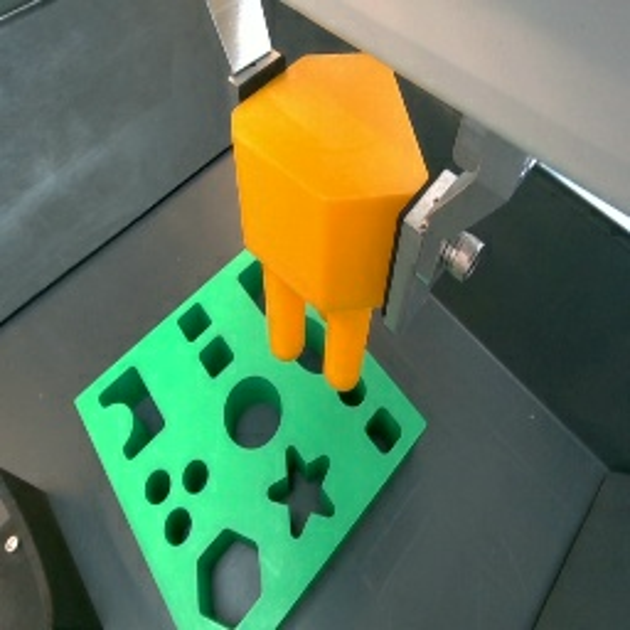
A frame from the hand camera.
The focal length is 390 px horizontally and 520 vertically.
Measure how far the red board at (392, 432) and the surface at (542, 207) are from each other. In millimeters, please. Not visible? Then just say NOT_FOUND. NOT_FOUND
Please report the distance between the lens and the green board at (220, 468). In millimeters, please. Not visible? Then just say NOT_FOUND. 329 millimeters
